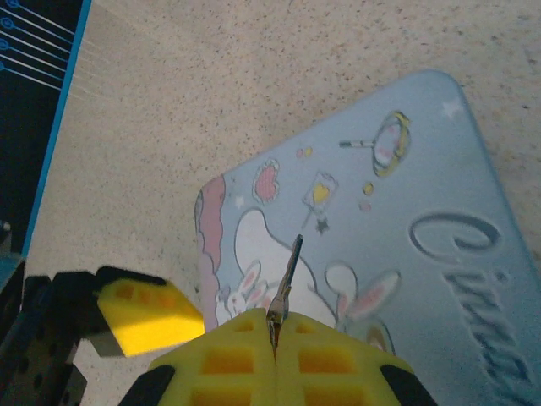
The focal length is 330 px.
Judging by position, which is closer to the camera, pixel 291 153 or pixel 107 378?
pixel 291 153

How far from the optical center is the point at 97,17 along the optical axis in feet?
1.784

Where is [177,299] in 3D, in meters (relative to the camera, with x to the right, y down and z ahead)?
(-0.056, 0.055, 0.194)

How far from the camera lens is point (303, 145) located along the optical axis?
13.3 centimetres

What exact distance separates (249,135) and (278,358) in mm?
218

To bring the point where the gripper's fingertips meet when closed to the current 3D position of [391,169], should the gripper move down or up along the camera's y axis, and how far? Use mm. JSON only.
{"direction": "up", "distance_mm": 47}

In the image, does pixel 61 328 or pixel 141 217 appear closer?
pixel 61 328

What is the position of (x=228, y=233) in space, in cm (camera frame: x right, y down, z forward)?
(-2.0, 1.3, 15.2)

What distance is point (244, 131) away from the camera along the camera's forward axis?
27.0cm

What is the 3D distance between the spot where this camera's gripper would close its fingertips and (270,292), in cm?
3.9

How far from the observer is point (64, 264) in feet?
1.511

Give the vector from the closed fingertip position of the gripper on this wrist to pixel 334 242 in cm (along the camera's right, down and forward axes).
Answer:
(2.1, -2.2, 2.5)

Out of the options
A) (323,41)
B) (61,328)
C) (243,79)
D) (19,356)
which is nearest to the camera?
(19,356)

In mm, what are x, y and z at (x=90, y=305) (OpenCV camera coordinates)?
(-97, 53, 176)

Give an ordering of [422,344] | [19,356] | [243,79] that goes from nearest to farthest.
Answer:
1. [422,344]
2. [19,356]
3. [243,79]

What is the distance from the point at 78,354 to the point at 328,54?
16.62 inches

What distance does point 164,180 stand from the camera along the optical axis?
333 millimetres

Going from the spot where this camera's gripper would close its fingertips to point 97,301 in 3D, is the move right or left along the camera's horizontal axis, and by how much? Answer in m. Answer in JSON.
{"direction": "left", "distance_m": 0.095}

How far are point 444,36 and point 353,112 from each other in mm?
106

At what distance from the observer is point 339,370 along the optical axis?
0.236 ft

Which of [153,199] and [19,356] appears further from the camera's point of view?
[153,199]

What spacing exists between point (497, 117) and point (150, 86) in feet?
1.153

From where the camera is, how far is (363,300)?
0.108m

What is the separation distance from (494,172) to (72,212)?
519mm

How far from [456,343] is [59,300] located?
18.4 centimetres

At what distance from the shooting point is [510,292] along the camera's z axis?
0.084 meters

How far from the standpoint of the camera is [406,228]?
4.04 inches
